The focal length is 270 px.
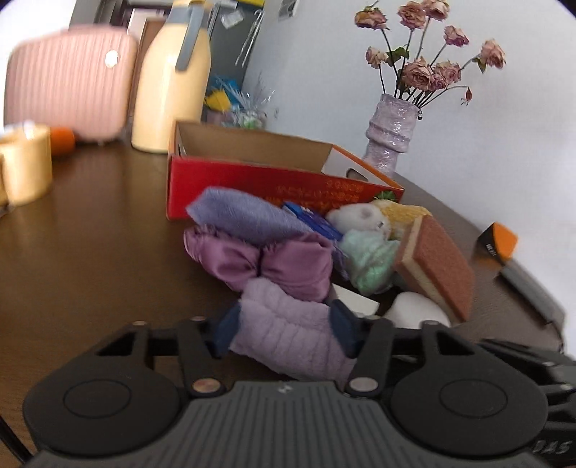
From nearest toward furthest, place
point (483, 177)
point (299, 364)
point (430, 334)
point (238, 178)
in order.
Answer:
point (430, 334)
point (299, 364)
point (238, 178)
point (483, 177)

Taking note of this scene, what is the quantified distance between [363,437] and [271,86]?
7.790 feet

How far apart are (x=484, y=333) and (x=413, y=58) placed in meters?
1.004

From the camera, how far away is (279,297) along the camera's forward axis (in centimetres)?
15.5

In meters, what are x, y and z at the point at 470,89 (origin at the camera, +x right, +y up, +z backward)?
(0.582, 0.477, -0.604)

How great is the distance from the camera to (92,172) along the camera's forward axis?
1.047 ft

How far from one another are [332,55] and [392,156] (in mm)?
996

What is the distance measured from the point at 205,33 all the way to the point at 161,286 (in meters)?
0.457

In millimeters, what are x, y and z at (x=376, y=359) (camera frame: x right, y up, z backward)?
(26, -34, -69)

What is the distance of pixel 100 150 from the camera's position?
0.397m

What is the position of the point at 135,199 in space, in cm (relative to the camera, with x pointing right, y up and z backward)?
(-18.5, 5.0, -29.0)

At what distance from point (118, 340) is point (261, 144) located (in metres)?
0.469

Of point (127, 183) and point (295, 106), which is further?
point (295, 106)

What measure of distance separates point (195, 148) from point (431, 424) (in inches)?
19.20

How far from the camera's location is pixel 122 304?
167 millimetres

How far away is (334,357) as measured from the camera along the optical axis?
12.5cm

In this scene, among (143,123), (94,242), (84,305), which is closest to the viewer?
(84,305)

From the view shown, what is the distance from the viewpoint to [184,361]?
0.067m

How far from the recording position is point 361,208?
1.010 ft

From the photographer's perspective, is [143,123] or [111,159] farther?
[143,123]

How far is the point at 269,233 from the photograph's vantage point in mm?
201

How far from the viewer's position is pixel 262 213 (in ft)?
0.653

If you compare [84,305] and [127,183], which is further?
[127,183]
